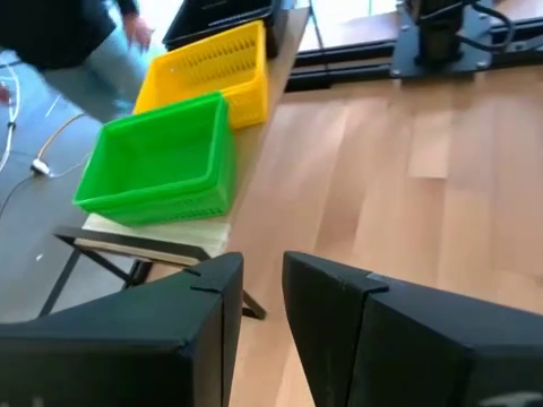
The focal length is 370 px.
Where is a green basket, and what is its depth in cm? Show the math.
Location: (160, 174)
Edge pixels: (145, 112), (161, 222)
Size in pixels = √((161 - 145)² + (222 - 112)²) = 111 px
Actual size ≈ 12.5 cm
Depth = focal length × actual size / size in pixels = 370 × 12.5 / 111 = 41.7 cm
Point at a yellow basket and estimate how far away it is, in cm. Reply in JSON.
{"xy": [220, 63], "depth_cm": 46.6}
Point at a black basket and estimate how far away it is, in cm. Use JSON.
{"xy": [195, 17], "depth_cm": 52.7}
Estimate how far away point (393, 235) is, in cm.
45.1
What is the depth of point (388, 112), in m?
0.559
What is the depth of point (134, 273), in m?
0.544
